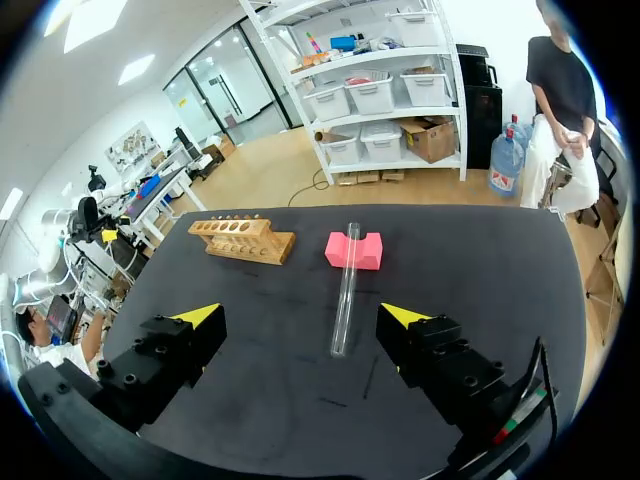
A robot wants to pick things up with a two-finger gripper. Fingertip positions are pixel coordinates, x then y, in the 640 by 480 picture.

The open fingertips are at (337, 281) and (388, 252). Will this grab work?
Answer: Yes

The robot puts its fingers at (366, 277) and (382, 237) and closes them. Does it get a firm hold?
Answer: Yes

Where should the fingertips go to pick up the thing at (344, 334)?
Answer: [[337, 280], [363, 287]]

